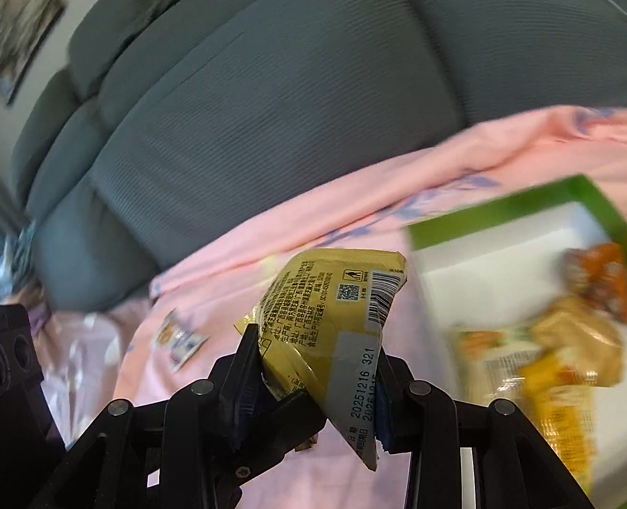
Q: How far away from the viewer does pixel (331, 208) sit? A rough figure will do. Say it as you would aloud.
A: Thirty-nine centimetres
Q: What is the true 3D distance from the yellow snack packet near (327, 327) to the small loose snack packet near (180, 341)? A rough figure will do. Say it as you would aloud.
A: Thirty-three centimetres
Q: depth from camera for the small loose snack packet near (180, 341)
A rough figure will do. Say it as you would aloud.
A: Thirty-five centimetres
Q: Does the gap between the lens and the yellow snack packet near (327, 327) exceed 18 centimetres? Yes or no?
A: No
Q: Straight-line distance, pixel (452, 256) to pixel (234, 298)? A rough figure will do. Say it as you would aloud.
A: Twenty-nine centimetres
